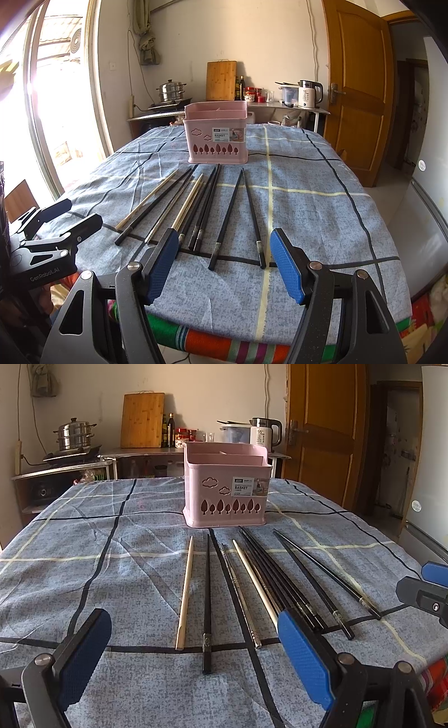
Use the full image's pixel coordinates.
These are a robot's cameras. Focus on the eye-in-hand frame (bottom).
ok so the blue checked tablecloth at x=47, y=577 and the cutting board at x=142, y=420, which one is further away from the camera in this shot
cutting board
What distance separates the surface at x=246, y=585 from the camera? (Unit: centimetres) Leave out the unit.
26.6
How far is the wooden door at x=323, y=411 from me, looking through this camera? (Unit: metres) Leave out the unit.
1.397
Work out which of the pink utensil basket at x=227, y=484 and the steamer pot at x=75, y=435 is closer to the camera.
pink utensil basket
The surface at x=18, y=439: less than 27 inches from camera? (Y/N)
N
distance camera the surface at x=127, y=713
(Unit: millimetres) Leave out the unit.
120
